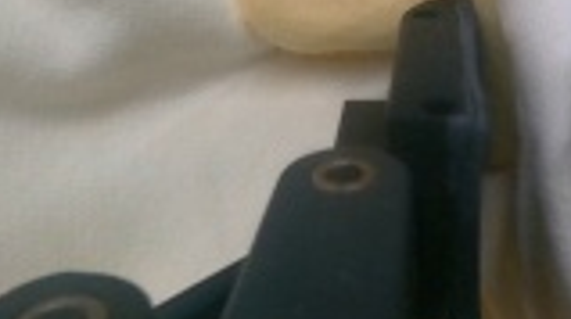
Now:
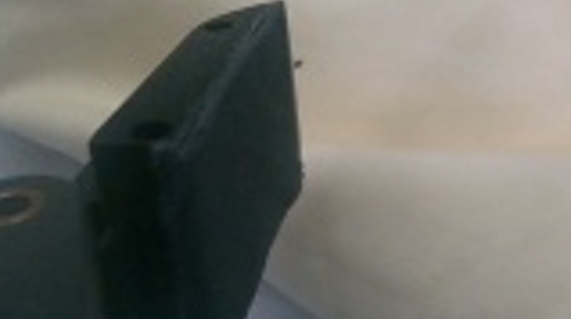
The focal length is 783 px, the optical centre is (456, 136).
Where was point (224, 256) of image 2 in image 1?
on the gripper
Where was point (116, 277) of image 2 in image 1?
on the gripper
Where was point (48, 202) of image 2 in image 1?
on the gripper
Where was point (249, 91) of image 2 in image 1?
on the gripper
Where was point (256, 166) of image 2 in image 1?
on the gripper
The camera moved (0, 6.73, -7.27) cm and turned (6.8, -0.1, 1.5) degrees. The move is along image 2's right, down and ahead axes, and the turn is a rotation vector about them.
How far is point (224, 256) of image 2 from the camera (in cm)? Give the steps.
In image 1: it moves with the camera, so can't triangulate
Depth: about 8.7 cm
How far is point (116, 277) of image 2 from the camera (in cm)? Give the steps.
In image 1: it moves with the camera, so can't triangulate
Depth: about 7.8 cm
